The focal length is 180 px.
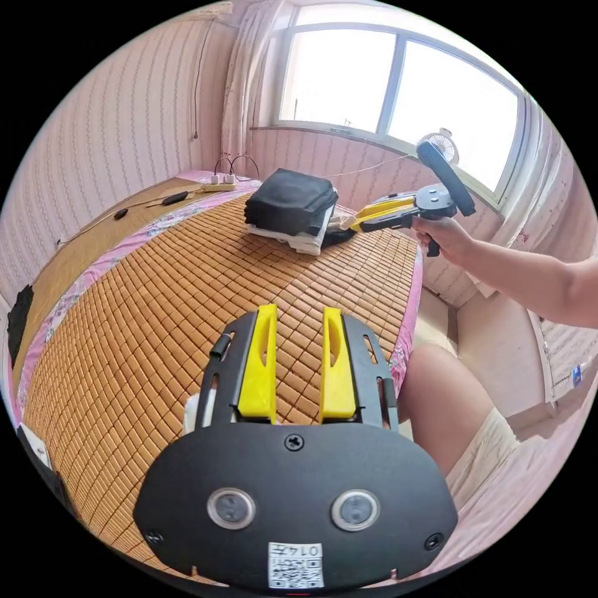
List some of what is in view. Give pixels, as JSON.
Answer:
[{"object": "bamboo mat", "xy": [156, 293]}, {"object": "fan", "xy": [444, 137]}]

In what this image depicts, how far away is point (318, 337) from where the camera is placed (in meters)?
0.344

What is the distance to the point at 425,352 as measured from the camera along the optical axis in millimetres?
369
